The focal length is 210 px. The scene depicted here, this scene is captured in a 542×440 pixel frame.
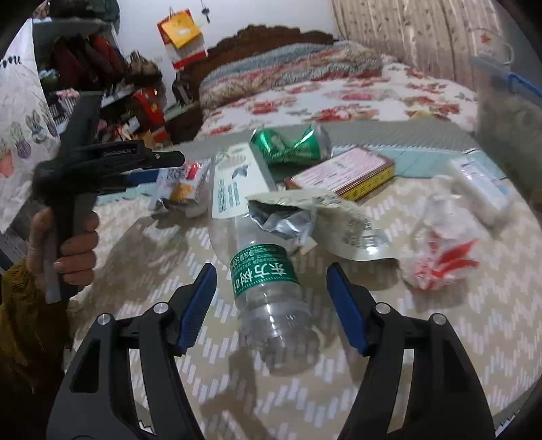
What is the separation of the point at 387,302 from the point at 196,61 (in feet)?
7.834

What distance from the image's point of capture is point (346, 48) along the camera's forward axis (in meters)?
1.168

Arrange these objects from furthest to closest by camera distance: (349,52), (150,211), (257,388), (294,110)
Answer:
(349,52) > (294,110) > (150,211) > (257,388)

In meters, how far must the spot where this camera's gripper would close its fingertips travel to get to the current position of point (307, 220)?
0.043

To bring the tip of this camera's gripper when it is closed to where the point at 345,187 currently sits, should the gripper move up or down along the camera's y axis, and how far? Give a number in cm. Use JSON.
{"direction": "up", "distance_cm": 6.6}

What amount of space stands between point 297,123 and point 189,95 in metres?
1.809

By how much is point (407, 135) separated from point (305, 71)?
117.0 centimetres

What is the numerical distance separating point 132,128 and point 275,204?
2007mm

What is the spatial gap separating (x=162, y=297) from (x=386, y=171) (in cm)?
27.1

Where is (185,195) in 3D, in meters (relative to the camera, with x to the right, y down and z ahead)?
(-0.094, -0.025, 0.215)

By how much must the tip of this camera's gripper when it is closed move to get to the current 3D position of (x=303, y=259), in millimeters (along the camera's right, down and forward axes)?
(26, -1, 43)

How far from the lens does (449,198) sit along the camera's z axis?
0.309 feet

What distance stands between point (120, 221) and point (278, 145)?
287mm

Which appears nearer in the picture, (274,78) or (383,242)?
(383,242)

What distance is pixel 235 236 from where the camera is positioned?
0.416 feet

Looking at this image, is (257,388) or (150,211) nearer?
(257,388)

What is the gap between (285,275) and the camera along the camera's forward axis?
10.8 cm

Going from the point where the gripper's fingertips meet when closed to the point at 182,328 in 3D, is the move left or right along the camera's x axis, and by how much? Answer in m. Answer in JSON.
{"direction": "left", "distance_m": 0.035}

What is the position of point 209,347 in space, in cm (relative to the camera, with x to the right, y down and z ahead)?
(-4.7, 9.9, 13.3)

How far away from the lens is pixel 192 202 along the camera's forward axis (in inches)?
8.64

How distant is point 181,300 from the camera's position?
82 mm

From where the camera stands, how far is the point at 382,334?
60mm

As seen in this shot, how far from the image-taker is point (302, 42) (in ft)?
5.199

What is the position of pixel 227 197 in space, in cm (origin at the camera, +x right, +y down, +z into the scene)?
(-3.2, -1.5, 15.1)

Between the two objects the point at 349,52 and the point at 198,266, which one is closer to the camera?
the point at 198,266

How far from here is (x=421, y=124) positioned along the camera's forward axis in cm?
32.4

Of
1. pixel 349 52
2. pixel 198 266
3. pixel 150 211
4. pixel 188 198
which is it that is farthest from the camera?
pixel 349 52
